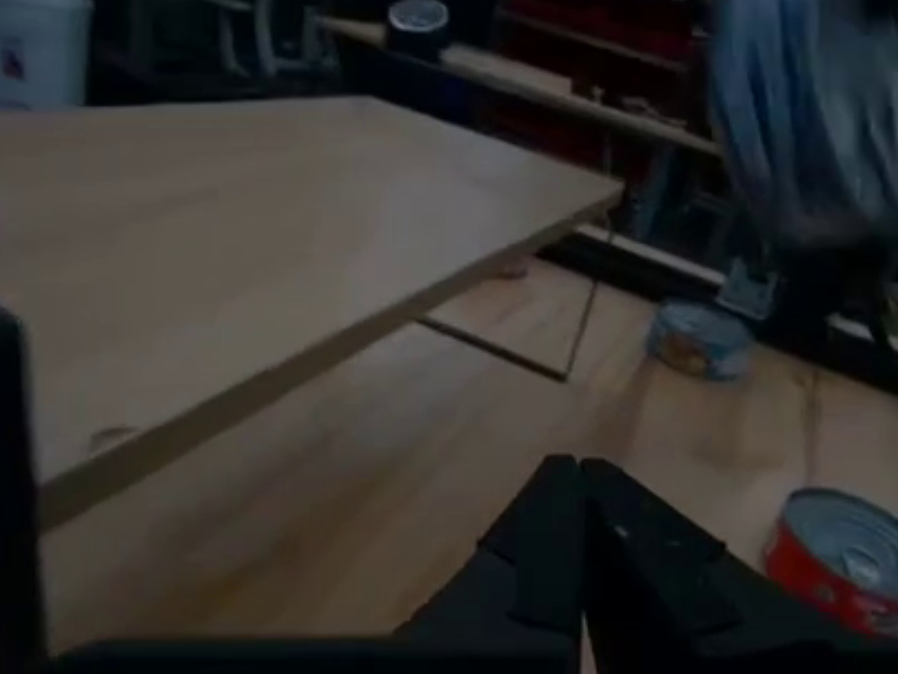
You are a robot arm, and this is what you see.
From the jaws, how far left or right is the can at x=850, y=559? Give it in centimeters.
Estimate: 15.5 cm to the right.
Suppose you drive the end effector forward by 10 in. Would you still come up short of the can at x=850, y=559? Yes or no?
No
